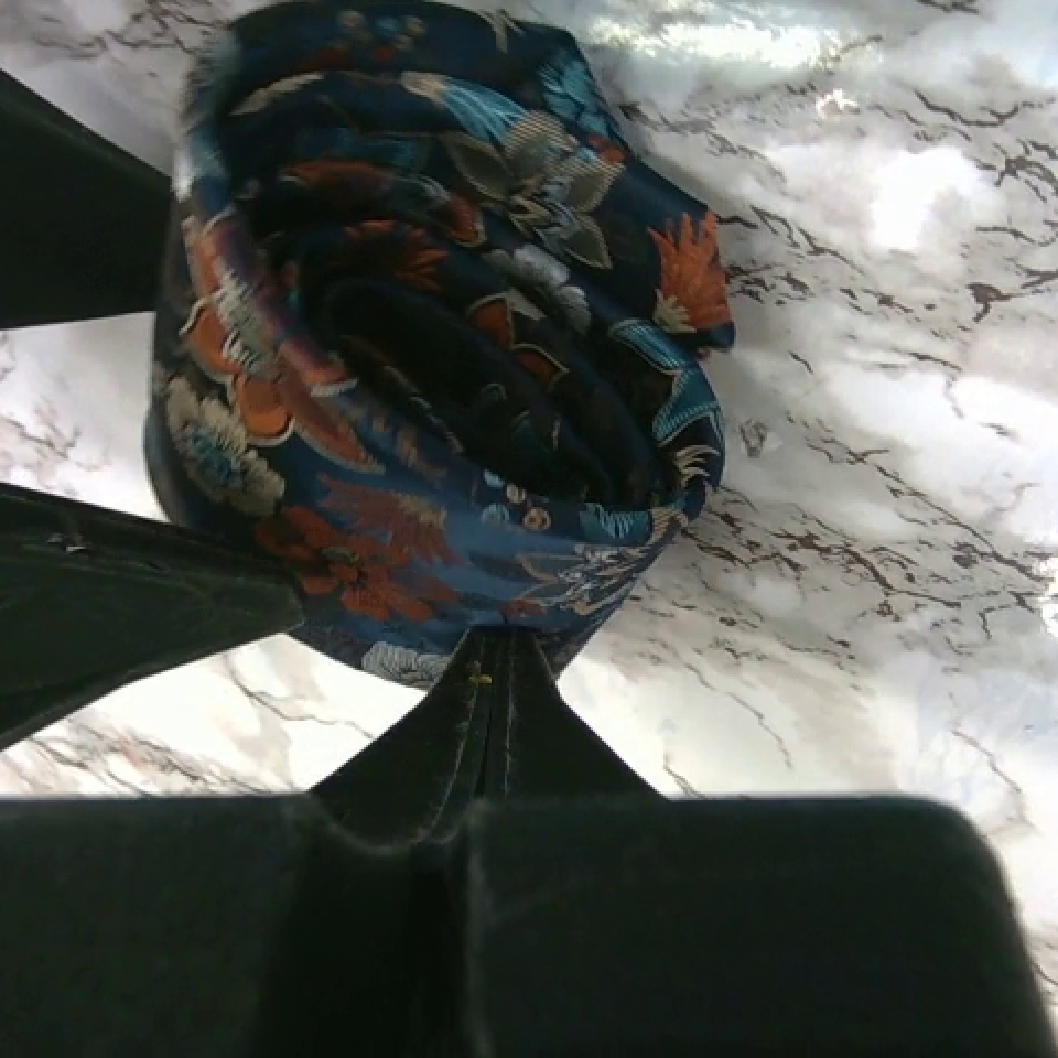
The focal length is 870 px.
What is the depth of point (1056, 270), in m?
0.128
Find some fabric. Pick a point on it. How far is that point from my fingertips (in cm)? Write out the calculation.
Where the fingertips would meet: pixel (501, 648), depth ~ 14.9 cm
Fabric: pixel (446, 309), depth ~ 14.1 cm
Ahead = object depth - fingertip depth = 14.1 - 14.9 = -0.8 cm
Right of the fingertips ~ -0.9 cm
Down from the fingertips ~ -5.6 cm
Straight-line distance = sqrt(ahead**2 + right**2 + down**2) = sqrt((-0.8)**2 + (-0.9)**2 + (-5.6)**2) = 5.7 cm
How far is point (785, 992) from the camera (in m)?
0.029
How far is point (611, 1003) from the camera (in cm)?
2.9
